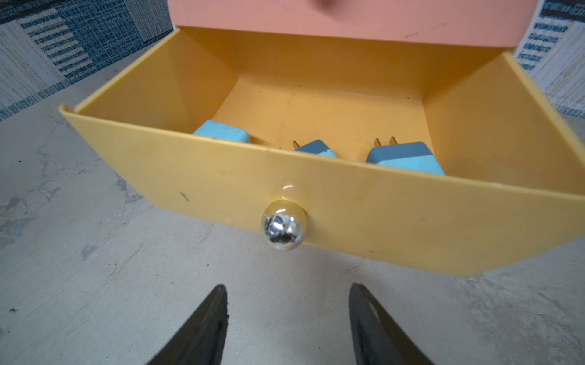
<question>Should the jaws be shifted right to match up with the pulled-out yellow drawer seen at column 344, row 92?</question>
<answer>yes</answer>
<question>Robot self-check: advance 8 cm in gripper direction; still short of the pulled-out yellow drawer seen at column 344, row 92?</question>
<answer>yes</answer>
